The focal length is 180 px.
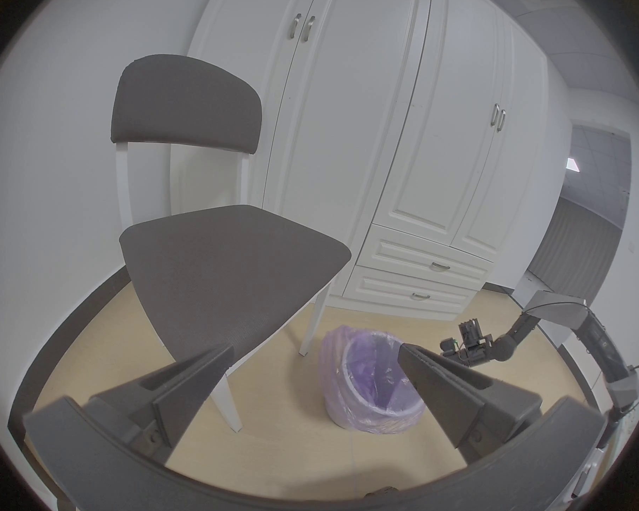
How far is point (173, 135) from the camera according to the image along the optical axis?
0.884 feet

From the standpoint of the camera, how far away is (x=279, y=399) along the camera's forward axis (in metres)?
0.443

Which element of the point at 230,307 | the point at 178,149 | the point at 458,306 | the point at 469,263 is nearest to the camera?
the point at 230,307

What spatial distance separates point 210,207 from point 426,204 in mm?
819

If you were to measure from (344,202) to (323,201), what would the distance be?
0.072 m

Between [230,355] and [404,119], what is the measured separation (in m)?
0.725

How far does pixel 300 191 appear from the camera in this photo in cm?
60.5

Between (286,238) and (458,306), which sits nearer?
(286,238)

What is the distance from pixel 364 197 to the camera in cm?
61.7

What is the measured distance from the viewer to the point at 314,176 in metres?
0.581

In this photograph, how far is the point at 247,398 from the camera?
1.372 feet

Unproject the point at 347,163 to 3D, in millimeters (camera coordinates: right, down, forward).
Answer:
(95, -303, 561)

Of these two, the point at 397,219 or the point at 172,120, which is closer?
the point at 172,120

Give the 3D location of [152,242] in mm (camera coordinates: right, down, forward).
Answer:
(-283, -23, 239)

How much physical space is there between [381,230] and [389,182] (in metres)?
0.179

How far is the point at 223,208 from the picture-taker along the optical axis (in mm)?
449

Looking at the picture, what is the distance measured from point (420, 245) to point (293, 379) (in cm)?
69.4

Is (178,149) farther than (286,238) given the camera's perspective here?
Yes

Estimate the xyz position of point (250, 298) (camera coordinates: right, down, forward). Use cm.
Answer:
(-8.2, 5.1, 20.5)

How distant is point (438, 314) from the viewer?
0.932 meters

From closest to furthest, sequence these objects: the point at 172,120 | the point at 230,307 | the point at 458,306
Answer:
the point at 230,307
the point at 172,120
the point at 458,306

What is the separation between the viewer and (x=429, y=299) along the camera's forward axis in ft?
2.832

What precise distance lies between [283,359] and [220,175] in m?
0.673
